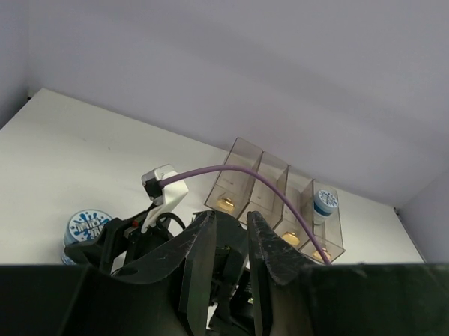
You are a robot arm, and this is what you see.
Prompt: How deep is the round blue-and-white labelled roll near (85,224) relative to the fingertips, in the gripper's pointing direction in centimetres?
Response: Approximately 12.9cm.

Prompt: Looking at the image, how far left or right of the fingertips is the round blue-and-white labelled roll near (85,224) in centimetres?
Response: Estimate: 21.0cm left.

